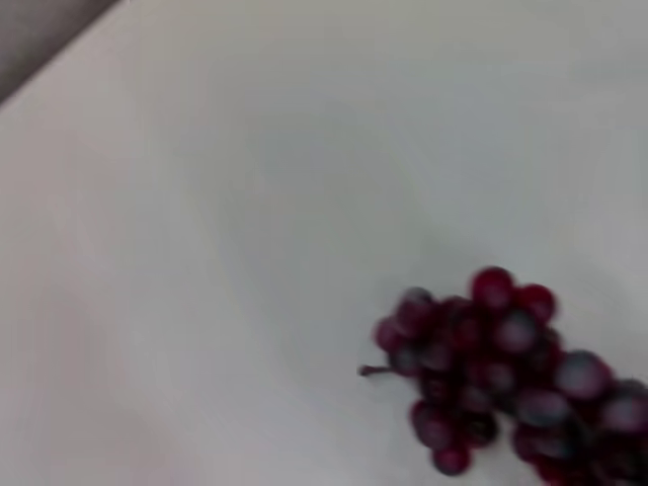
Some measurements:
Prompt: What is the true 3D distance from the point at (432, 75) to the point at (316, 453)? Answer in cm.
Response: about 22.7 centimeters

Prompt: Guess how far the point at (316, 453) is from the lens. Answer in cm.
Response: about 33.3 centimeters

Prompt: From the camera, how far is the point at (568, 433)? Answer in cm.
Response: about 25.5 centimeters

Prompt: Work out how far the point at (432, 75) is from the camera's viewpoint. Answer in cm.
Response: about 36.8 centimeters

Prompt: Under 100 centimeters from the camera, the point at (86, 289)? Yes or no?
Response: yes

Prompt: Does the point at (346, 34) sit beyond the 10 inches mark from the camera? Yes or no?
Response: yes

